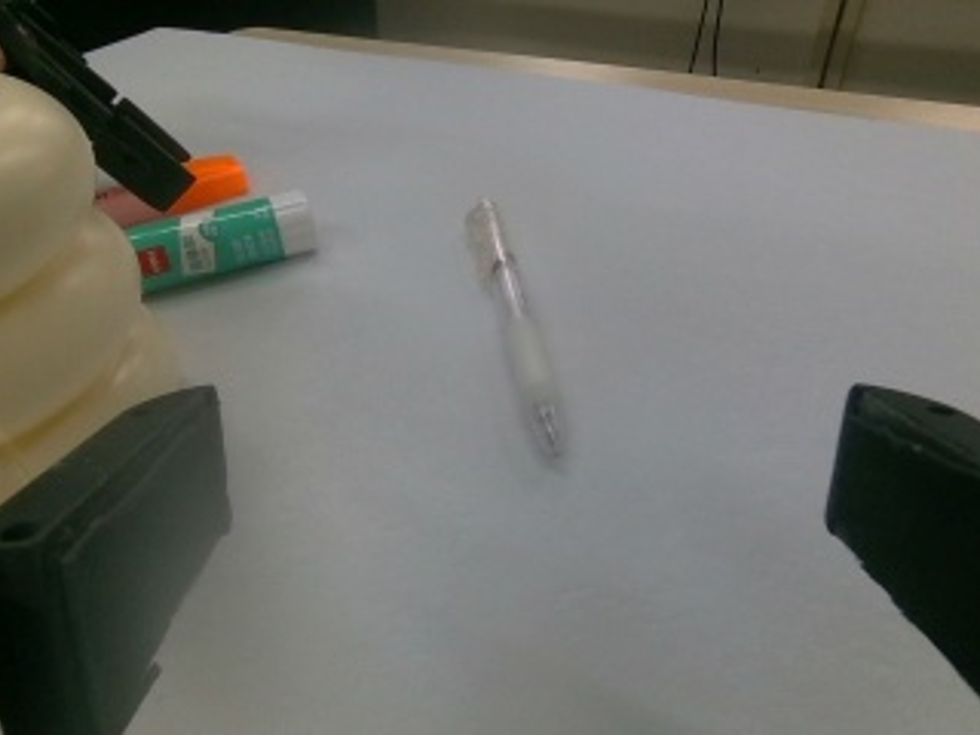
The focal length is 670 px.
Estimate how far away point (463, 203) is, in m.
0.302
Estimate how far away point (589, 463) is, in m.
0.182
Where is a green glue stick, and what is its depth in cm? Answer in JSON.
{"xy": [194, 246], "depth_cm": 25.4}
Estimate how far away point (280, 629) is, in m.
0.151
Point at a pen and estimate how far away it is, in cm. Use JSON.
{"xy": [497, 267], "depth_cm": 24.6}
